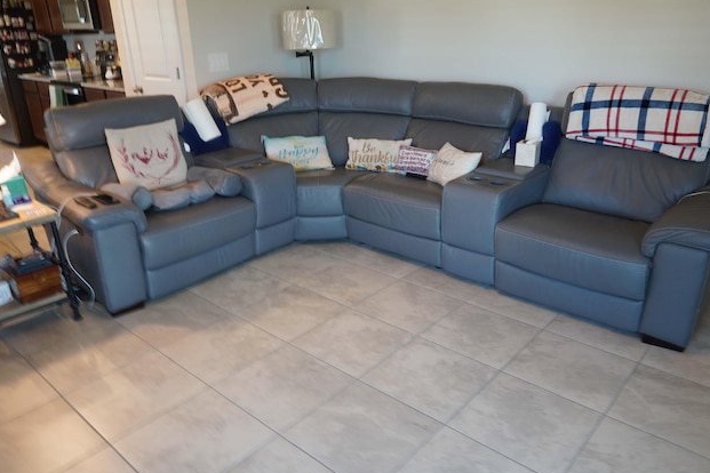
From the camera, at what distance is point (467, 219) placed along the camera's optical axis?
9.13ft

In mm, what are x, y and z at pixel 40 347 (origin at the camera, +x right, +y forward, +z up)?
(-1467, 2414, -520)

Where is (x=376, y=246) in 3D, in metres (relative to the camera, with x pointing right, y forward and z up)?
(0.14, 3.33, -0.06)

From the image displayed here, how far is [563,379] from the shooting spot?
2.12 meters

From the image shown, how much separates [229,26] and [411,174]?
1845mm

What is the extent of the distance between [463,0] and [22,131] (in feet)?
18.0

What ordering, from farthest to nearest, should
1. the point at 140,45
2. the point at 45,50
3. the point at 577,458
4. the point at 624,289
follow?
the point at 45,50, the point at 140,45, the point at 624,289, the point at 577,458

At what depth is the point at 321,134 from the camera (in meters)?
3.96

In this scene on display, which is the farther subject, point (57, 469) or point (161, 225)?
point (161, 225)

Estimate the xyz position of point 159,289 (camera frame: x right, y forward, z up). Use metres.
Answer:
(-1.04, 2.76, -0.28)

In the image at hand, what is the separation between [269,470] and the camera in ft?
5.66

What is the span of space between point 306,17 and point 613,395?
3231 mm

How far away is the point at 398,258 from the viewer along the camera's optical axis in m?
3.27

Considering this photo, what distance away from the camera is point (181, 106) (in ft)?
12.5

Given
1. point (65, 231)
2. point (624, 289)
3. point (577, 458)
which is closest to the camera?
point (577, 458)

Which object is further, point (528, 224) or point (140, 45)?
point (140, 45)

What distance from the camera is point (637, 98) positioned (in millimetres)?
2745

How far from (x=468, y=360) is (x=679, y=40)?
210 centimetres

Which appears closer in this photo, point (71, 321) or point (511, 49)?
point (71, 321)

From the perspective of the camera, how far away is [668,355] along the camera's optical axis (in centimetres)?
226

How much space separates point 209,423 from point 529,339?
4.74 feet

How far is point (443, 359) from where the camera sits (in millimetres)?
2272

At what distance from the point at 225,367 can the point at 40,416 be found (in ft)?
2.33
